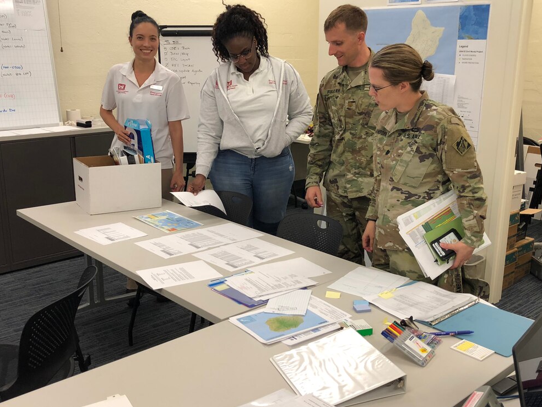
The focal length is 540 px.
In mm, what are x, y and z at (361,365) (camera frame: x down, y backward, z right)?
(426, -1416, 238)

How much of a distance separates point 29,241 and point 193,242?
2.14 m

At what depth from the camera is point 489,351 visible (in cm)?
152

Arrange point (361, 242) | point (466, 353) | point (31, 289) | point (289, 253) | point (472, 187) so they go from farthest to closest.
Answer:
1. point (31, 289)
2. point (361, 242)
3. point (289, 253)
4. point (472, 187)
5. point (466, 353)

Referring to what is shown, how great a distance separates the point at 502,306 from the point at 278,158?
1788 mm

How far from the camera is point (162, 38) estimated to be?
4.74m

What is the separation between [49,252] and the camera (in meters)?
4.11

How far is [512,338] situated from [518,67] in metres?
1.86

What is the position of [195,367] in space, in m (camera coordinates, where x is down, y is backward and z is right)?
(0.44, -1.45, -0.20)

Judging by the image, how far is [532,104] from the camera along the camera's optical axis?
5997mm

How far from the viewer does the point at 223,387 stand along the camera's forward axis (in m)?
1.36

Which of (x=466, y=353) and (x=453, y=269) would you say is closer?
(x=466, y=353)

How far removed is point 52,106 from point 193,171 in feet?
4.38

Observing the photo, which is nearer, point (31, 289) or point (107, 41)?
point (31, 289)

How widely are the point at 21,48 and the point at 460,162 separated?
343 cm

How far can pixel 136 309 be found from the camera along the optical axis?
9.49 ft

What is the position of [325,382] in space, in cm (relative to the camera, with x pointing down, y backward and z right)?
(45, -136, 14)

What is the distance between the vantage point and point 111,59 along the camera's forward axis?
473 centimetres

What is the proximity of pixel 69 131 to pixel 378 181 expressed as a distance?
271 cm

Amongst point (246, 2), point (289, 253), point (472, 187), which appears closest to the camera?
point (472, 187)

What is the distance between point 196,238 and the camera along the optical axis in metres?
2.48

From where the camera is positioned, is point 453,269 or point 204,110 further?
point 204,110

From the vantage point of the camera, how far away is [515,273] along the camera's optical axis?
3.86 m
